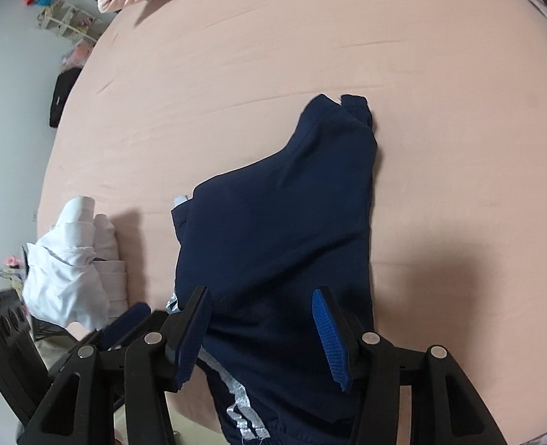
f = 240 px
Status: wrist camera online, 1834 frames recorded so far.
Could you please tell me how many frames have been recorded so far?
So far, 1834 frames have been recorded.
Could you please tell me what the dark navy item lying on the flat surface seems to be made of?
Fabric
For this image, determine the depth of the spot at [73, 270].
~0.21 meters.
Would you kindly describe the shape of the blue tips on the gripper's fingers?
Tapered, with rounded ends
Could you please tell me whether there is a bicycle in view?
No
